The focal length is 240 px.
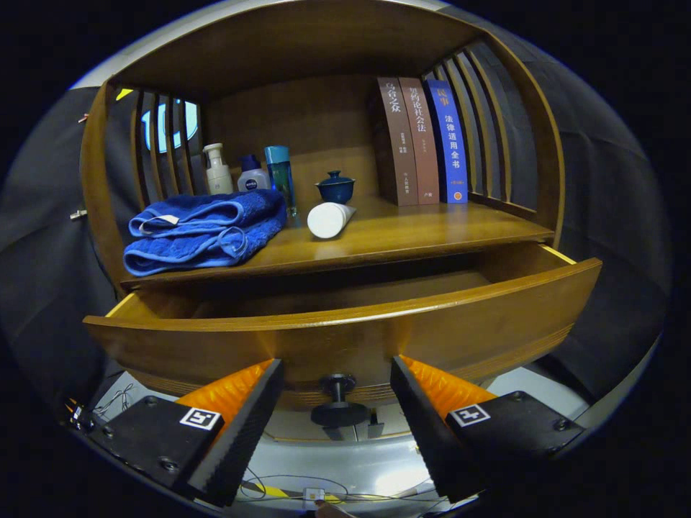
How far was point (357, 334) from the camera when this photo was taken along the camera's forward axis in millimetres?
127

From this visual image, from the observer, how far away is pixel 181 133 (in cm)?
32.2

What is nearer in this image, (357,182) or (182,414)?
(182,414)

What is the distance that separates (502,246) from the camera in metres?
0.200

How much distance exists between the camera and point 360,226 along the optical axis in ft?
0.905

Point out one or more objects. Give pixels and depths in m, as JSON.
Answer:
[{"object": "white tube", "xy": [330, 220], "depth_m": 0.234}, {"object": "small blue lidded pot", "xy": [336, 187], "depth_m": 0.393}, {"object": "countertop", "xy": [416, 234], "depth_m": 0.230}, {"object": "folded blue towel", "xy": [203, 230], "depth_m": 0.200}, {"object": "drawer", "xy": [373, 339], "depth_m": 0.129}]

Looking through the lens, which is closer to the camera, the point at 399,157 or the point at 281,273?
the point at 281,273

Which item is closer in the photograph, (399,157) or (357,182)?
(399,157)

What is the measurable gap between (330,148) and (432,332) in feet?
1.581

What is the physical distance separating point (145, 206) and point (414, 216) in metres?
0.396

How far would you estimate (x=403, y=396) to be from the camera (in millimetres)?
106

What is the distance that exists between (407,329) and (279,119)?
1.781 ft

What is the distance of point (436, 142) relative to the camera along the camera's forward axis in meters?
0.329

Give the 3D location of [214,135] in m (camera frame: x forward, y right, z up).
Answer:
(0.426, -0.306, 0.346)

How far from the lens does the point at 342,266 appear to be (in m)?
0.199

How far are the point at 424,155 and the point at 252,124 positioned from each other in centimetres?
38.8

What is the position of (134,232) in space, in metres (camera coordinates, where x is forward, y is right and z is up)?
(0.199, -0.254, 0.041)

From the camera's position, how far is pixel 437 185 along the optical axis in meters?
0.355
